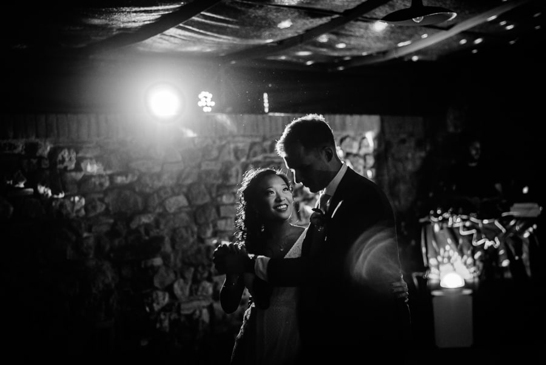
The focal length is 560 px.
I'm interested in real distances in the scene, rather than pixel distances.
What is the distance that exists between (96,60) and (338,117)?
2.47 m

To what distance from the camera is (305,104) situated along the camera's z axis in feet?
18.5

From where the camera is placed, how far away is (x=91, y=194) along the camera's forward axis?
466cm

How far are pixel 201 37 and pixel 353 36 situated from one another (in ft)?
3.97

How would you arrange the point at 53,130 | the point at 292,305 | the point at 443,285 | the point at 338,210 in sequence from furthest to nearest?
the point at 443,285
the point at 53,130
the point at 292,305
the point at 338,210

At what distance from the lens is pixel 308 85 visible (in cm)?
567

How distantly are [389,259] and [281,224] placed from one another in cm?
107

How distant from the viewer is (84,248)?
4.58 m

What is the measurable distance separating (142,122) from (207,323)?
6.23 feet

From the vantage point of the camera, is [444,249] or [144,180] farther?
[444,249]

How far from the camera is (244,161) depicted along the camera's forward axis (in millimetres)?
5363

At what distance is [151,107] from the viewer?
4859 mm

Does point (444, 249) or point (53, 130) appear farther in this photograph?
point (444, 249)

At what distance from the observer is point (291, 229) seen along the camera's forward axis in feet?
11.8

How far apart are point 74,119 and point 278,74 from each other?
1974mm

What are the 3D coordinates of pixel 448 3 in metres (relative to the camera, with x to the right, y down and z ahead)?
(1.21, -1.23, 3.83)

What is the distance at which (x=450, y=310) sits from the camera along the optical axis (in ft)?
17.4

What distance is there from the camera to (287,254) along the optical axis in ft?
11.0

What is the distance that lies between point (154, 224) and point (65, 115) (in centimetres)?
118

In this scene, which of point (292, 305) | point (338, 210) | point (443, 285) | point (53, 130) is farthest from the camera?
point (443, 285)

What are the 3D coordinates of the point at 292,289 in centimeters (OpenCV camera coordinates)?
(11, 63, 327)

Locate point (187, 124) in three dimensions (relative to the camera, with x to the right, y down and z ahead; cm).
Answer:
(-78, -53, 505)

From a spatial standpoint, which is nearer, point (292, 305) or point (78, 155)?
point (292, 305)
